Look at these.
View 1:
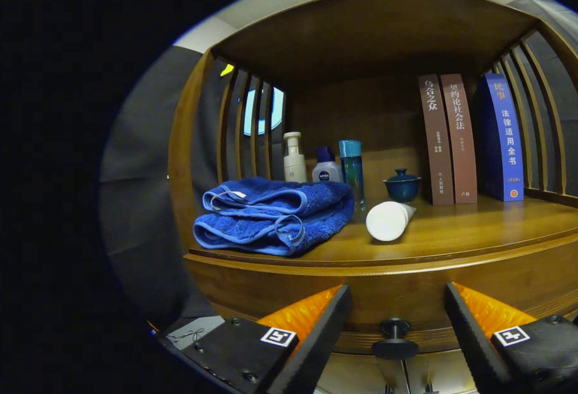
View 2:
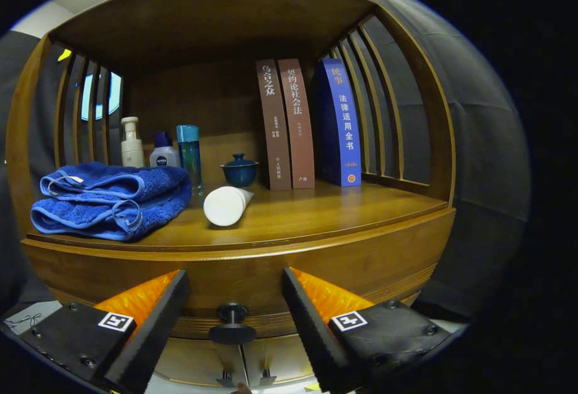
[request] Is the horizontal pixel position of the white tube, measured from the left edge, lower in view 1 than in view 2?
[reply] no
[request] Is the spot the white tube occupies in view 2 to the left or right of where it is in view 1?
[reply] left
